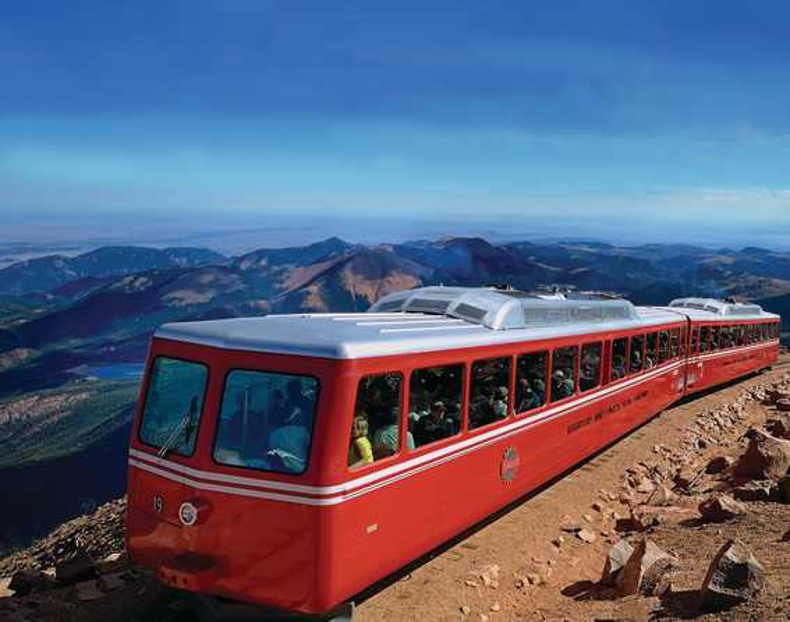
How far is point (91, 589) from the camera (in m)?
7.94
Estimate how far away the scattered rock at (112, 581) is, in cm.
814.8
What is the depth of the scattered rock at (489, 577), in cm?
819.5
